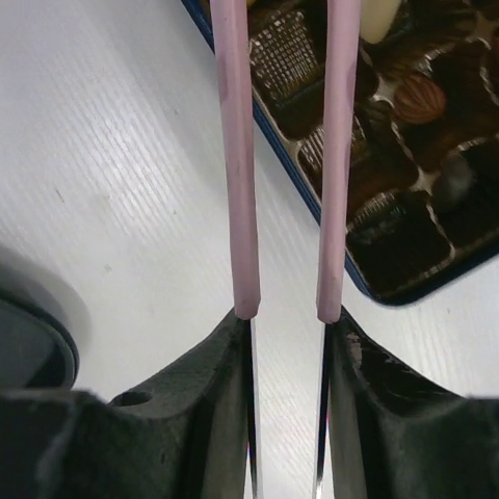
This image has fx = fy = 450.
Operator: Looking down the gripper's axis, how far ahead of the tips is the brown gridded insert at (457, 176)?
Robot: 8.6 cm.
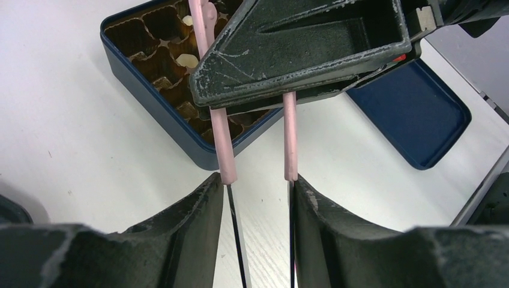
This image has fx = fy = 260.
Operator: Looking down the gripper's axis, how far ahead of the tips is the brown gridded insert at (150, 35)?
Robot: 19.3 cm.
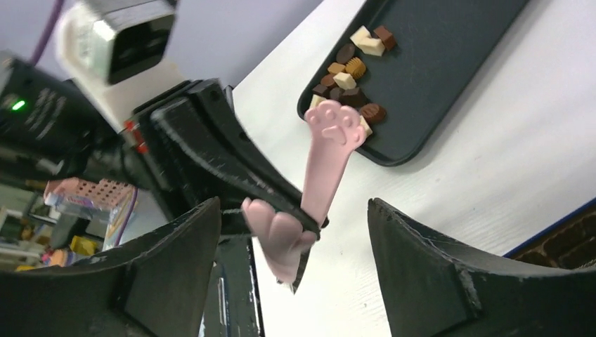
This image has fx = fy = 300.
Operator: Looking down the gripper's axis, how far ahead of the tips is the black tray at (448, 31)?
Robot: 30.2 cm.
